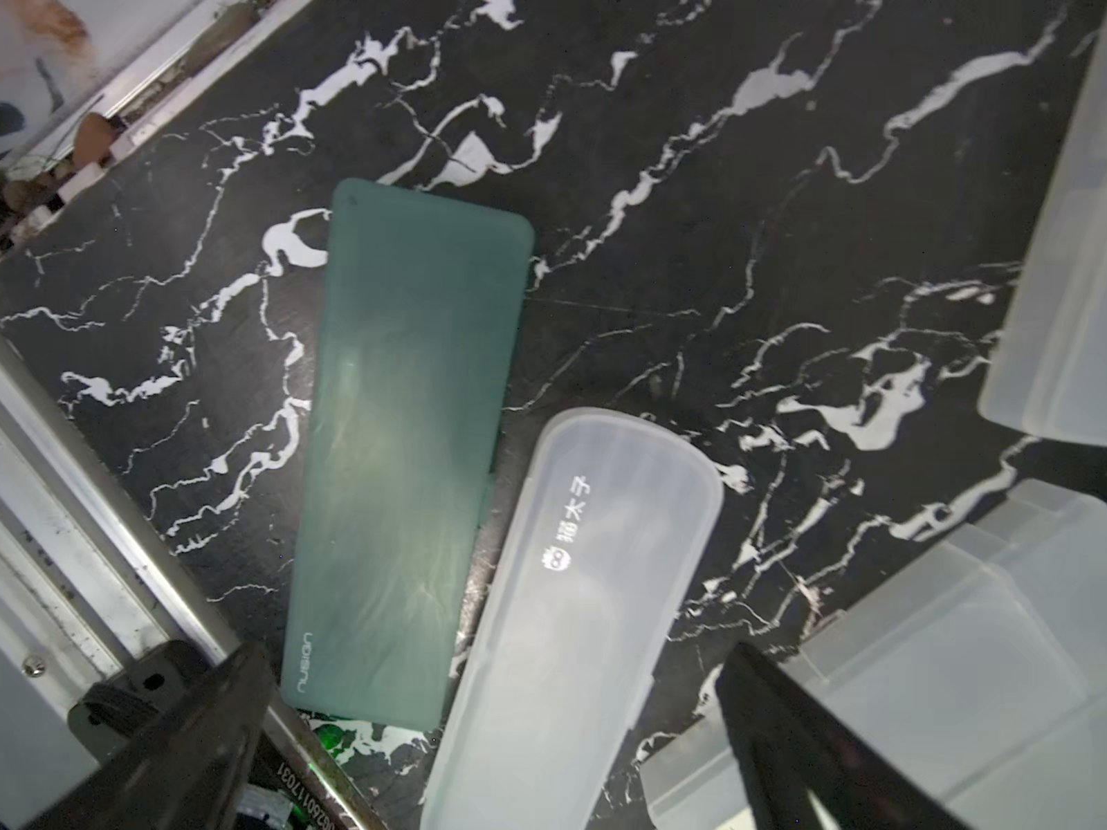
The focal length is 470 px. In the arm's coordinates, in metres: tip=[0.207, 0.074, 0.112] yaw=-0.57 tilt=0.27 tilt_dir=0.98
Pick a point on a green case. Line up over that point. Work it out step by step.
Green case: at (410, 444)
Spot straight below the gripper: (496, 476)
Gap right in the image ≈ -0.032 m
Gap up in the image ≈ 0.021 m
Image right, in the arm's axes = (cos(yaw), sin(yaw)) = (cos(-0.57), sin(-0.57)) = (0.842, -0.540)
Image up, in the arm's axes = (-sin(yaw), cos(yaw)) = (0.540, 0.842)
Move = gap right · image right + gap up · image up = -0.032 · (0.842, -0.540) + 0.021 · (0.540, 0.842) = (-0.016, 0.035) m
Target = tip + move = (0.207, 0.074) + (-0.016, 0.035) = (0.191, 0.109) m
Length of the move = √((-0.016)² + 0.035²) = 0.038 m
Lined up already (within 0.02 m)? 0.038 ≥ 0.02, so no
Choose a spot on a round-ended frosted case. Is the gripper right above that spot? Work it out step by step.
Round-ended frosted case: at (573, 610)
Spot straight below the gripper: (496, 476)
Gap right in the image ≈ 0.031 m
Gap up in the image ≈ -0.047 m
Image right, in the arm's axes = (cos(yaw), sin(yaw)) = (cos(-0.57), sin(-0.57)) = (0.842, -0.540)
Image up, in the arm's axes = (-sin(yaw), cos(yaw)) = (0.540, 0.842)
Move = gap right · image right + gap up · image up = 0.031 · (0.842, -0.540) + (-0.047) · (0.540, 0.842) = (0.001, -0.056) m
Target = tip + move = (0.207, 0.074) + (0.001, -0.056) = (0.208, 0.018) m
Length of the move = √(0.001² + (-0.056)²) = 0.056 m
Lined up (within 0.02 m)? 0.056 ≥ 0.02, so no
